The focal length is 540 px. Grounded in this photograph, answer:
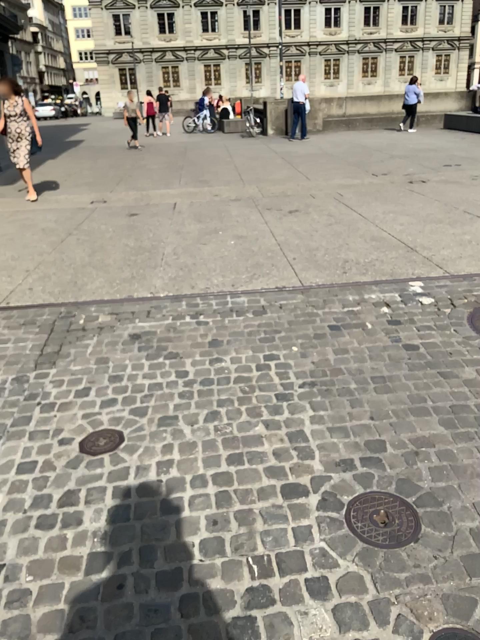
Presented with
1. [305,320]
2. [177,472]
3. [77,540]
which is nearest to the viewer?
[77,540]

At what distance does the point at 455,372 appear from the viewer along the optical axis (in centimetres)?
273

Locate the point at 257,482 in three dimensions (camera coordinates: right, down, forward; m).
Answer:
(0.07, 0.66, 2.08)

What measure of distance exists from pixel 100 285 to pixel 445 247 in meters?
2.88

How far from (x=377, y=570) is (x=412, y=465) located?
1.75 feet

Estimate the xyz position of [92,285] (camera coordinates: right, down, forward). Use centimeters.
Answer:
(-115, -22, 423)

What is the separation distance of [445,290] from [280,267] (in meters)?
1.30

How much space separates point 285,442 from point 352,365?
75 cm

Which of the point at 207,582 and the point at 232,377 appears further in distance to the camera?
the point at 232,377

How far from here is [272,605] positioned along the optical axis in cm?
162

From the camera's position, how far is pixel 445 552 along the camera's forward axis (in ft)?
5.76

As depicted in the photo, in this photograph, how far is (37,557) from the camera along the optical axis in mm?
1828

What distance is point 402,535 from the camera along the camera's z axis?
183 cm

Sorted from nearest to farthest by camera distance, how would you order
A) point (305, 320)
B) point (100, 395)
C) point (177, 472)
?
point (177, 472) < point (100, 395) < point (305, 320)

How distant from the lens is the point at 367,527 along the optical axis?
186 centimetres

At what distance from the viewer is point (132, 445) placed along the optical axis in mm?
2338

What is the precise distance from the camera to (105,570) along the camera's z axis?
1.76 meters

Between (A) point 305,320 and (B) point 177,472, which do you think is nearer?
(B) point 177,472

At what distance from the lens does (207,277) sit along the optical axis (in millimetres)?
4324

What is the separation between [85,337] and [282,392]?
1.36m

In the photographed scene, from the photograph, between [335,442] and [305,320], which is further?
[305,320]

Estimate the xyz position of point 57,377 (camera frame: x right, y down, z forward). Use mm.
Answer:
(-973, 346, 2885)

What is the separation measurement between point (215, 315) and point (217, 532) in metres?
1.83
